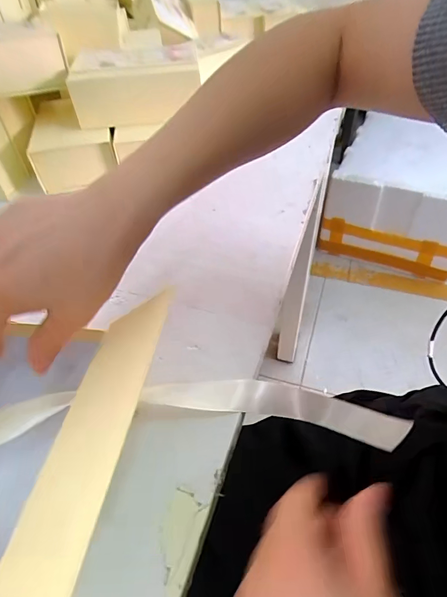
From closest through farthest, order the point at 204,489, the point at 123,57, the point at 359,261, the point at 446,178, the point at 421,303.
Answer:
1. the point at 204,489
2. the point at 123,57
3. the point at 446,178
4. the point at 421,303
5. the point at 359,261

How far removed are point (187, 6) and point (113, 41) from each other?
0.955ft

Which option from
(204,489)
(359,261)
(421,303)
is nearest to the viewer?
(204,489)

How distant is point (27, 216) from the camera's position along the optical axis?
218mm

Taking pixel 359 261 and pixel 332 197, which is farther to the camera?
pixel 359 261

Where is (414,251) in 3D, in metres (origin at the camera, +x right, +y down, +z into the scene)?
(0.664, -0.162, 1.325)

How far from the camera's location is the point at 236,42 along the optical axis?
719 mm

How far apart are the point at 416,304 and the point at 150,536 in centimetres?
128.0

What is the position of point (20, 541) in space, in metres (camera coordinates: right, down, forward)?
(-0.100, 0.120, 0.189)

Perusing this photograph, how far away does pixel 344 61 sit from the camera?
0.265 meters

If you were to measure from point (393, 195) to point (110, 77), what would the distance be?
100.7 centimetres

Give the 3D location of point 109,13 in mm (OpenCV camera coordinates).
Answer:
(-160, -399, 534)

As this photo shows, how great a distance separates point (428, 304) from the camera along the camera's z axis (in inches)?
51.03

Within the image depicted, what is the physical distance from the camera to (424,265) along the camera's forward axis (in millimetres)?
1348

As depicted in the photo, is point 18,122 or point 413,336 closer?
point 18,122

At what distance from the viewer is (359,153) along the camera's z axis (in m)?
1.242

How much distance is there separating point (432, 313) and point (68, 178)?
3.893ft

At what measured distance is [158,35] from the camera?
667 millimetres

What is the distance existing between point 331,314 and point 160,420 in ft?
3.521

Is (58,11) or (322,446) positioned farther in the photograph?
(58,11)

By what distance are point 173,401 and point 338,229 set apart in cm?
124.7

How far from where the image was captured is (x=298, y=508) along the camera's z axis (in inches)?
7.96

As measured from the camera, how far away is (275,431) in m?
0.338
